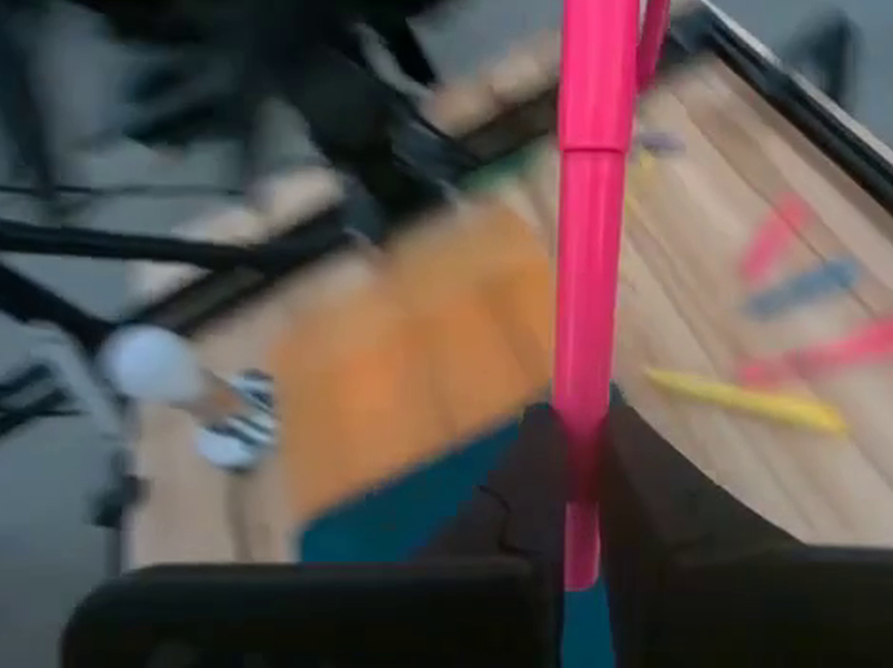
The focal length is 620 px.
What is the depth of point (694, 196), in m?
0.55
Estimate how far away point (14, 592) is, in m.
0.59
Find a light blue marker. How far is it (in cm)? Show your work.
Position in the image: (829, 278)
Opposite edges: (746, 306), (857, 267)
Apparent size = sqrt((857 - 746)^2 + (306 - 267)^2) = 118 px
Physical size ≈ 8.7 cm
Distance from the camera = focal length * physical size / apparent size = 620 * 8.7 / 118 = 45.7 cm
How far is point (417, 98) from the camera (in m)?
0.76
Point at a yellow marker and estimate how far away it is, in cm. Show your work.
Position in the image: (794, 410)
Opposite edges: (647, 375), (843, 421)
Apparent size = sqrt((843 - 647)^2 + (421 - 375)^2) = 201 px
Physical size ≈ 13.8 cm
Distance from the camera = focal length * physical size / apparent size = 620 * 13.8 / 201 = 42.6 cm
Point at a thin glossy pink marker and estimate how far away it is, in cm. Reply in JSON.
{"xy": [600, 75], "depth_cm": 8.3}
